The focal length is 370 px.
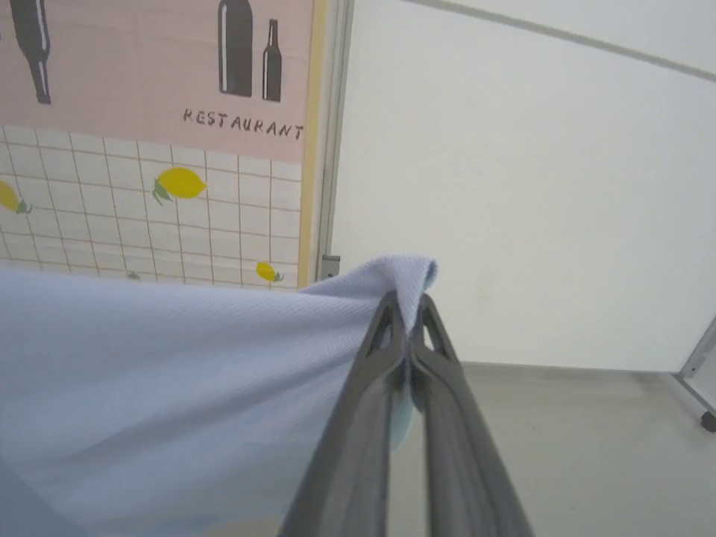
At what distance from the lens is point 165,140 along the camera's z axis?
1.720 feet

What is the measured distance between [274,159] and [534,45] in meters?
0.479

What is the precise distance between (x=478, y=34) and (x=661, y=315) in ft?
2.698

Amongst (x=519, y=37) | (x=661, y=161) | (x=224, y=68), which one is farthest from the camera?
(x=661, y=161)

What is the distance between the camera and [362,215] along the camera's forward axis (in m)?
0.754

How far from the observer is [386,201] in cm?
73.8

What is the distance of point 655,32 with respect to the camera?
56.6 cm

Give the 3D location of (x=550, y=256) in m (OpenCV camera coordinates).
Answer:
(0.435, -0.026, 0.792)

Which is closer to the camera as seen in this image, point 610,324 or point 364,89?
point 364,89

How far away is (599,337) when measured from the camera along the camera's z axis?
35.54 inches

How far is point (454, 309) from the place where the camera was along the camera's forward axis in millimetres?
861

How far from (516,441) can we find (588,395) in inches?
12.50

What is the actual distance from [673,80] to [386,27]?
1.761 ft

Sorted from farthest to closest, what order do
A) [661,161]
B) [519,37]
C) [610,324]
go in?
[610,324]
[661,161]
[519,37]

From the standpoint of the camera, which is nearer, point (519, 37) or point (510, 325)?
point (519, 37)

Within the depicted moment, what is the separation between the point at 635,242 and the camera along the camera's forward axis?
0.769m

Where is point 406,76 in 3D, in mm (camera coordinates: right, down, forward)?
(83, -332, 626)

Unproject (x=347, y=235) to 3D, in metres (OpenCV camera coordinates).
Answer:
(-0.020, -0.069, 0.774)

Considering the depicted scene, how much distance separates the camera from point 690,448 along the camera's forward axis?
0.826 meters

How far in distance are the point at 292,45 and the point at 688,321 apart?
43.90 inches

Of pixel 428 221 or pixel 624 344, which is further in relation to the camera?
pixel 624 344

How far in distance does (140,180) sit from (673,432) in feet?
4.284

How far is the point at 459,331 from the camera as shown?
891mm
